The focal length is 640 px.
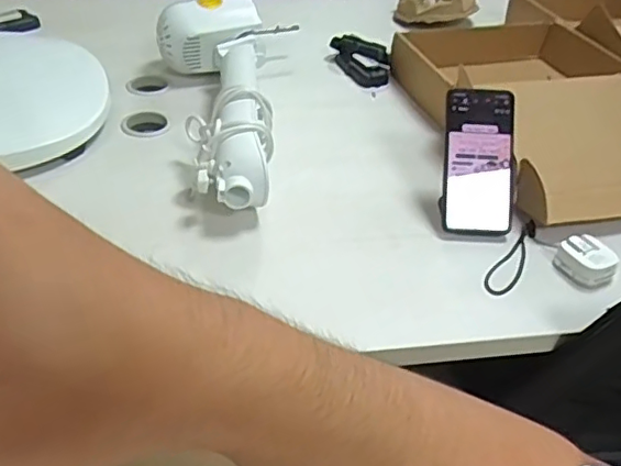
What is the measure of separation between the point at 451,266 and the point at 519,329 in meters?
0.097

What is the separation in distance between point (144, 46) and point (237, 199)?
53.8 centimetres

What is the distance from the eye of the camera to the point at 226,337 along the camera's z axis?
7.38 inches

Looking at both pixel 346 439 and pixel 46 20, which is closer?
pixel 346 439

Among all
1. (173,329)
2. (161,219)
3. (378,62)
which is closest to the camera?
(173,329)

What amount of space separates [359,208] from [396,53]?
1.245 feet

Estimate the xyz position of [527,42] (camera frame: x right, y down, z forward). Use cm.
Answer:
(38.4, -33.8, 113.4)

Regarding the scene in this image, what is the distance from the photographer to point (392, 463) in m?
0.230

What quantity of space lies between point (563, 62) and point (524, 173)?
1.489 ft

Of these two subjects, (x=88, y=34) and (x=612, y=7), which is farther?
(x=612, y=7)

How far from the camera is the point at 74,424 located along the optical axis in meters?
0.152

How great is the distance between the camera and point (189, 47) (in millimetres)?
944

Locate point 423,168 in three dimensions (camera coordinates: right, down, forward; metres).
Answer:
(0.145, -0.082, 0.817)

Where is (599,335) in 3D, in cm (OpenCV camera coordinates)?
(26.6, 9.5, 59.0)

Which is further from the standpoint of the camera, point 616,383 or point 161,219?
point 161,219

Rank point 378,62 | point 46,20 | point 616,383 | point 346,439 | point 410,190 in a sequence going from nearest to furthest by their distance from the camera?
1. point 346,439
2. point 616,383
3. point 410,190
4. point 378,62
5. point 46,20

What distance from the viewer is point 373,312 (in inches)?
24.55

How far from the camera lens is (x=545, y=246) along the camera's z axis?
2.309 ft

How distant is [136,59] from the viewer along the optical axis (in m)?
1.063

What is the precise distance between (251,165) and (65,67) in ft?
1.322

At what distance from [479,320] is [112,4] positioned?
3.107 ft

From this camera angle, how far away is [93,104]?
86.6cm

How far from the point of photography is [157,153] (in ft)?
2.689
